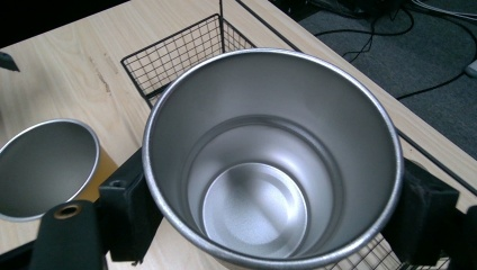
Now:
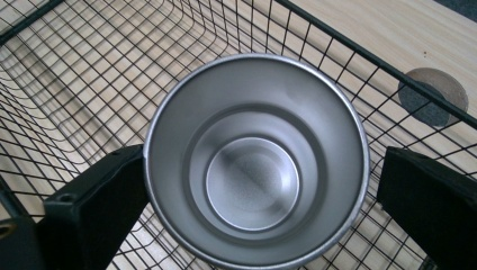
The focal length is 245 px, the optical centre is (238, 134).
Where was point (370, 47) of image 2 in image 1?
hidden
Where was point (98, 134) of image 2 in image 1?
hidden
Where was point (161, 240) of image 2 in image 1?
hidden
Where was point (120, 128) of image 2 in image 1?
hidden
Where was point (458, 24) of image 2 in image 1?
[434, 136]
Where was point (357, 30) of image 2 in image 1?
hidden
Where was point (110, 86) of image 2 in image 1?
hidden
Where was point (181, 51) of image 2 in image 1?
hidden
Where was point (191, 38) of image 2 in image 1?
hidden
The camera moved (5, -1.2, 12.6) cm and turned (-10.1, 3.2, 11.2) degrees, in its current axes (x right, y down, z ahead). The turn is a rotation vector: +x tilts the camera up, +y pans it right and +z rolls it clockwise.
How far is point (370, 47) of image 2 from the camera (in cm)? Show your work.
Same point in image 1: hidden, so can't triangulate
Estimated depth ≈ 19.9 cm
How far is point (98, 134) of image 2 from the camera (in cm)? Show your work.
Same point in image 1: hidden, so can't triangulate
Estimated depth ≈ 18.4 cm
